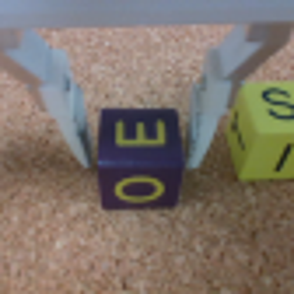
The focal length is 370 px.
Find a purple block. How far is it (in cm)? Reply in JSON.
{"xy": [141, 162], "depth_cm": 14.8}
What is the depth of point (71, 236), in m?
0.16
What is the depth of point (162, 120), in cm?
16.1
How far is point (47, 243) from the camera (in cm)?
15.9
